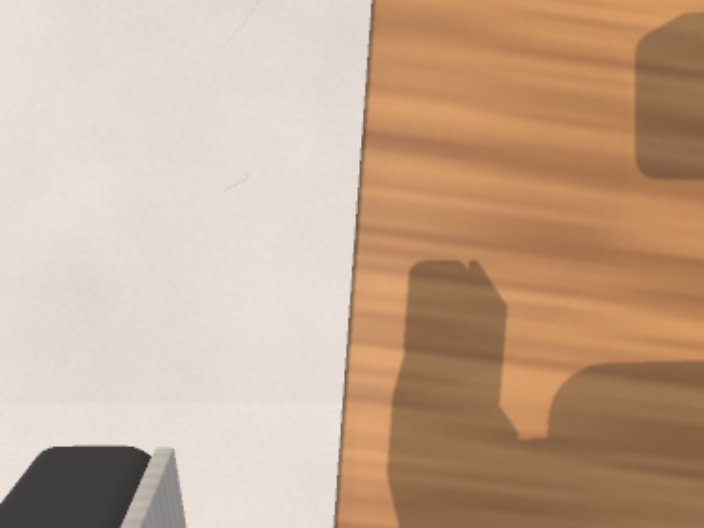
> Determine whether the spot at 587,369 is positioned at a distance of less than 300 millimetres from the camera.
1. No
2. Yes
2
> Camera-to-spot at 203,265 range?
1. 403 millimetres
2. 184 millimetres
2
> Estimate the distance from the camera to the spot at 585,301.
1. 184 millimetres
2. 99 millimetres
1
